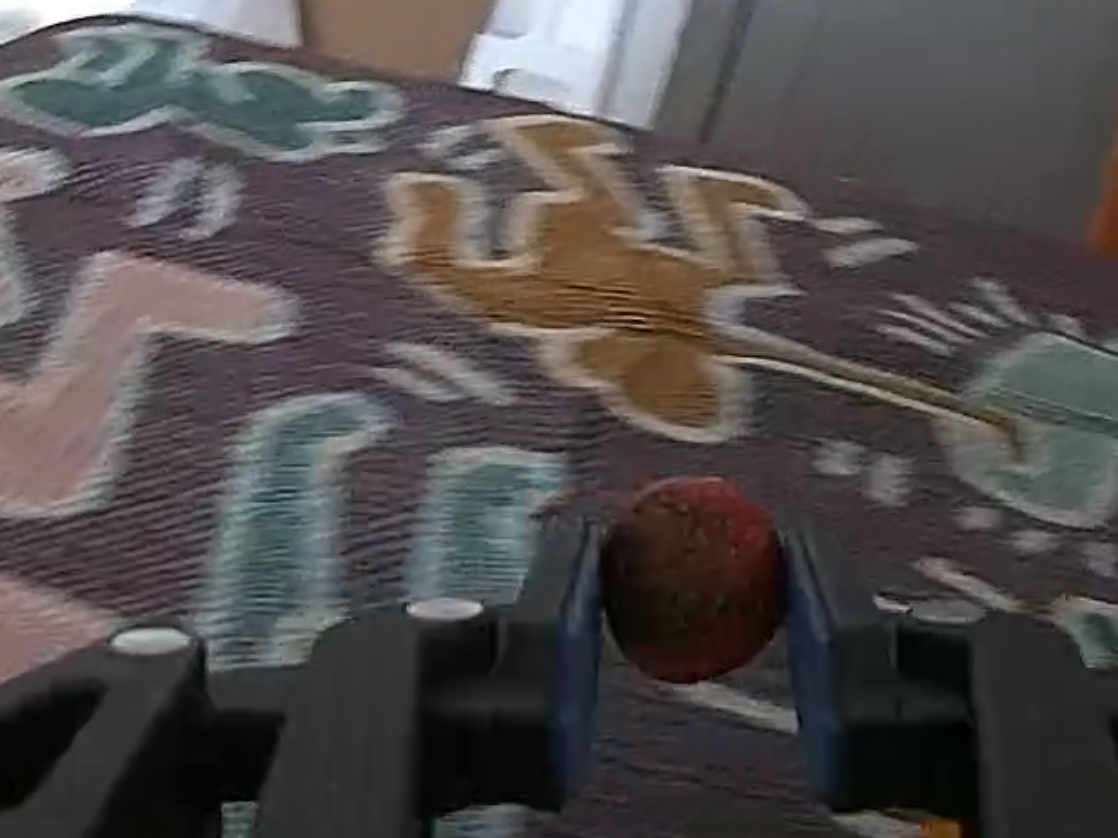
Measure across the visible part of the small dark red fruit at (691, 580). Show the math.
Physical size ≈ 2.1 cm
Endpoints: (685, 480), (699, 681)
Size in the image = sqrt((699 - 685)^2 + (681 - 480)^2) = 201 px
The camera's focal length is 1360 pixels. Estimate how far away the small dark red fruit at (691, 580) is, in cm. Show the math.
Distance = focal length * physical size / size in the image = 1360 * 2.1 / 201 = 14.2 cm
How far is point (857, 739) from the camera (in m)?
0.098
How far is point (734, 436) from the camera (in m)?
0.337
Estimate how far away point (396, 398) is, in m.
0.311
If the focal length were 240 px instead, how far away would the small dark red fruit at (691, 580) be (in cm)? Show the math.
Distance = focal length * physical size / size in the image = 240 * 2.1 / 201 = 2.5 cm
